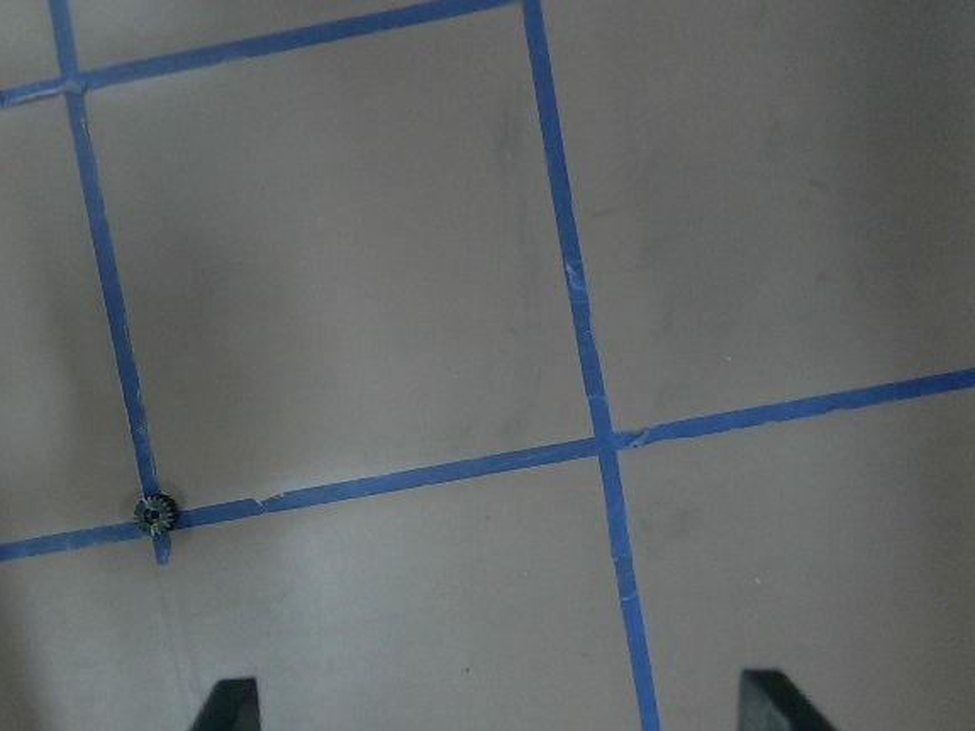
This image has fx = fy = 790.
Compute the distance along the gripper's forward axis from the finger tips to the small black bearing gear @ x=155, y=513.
0.262 metres.
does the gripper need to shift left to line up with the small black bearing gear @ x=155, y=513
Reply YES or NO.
YES.
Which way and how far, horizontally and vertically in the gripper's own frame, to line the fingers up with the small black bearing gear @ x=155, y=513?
0.164 metres to the left, 0.028 metres down.
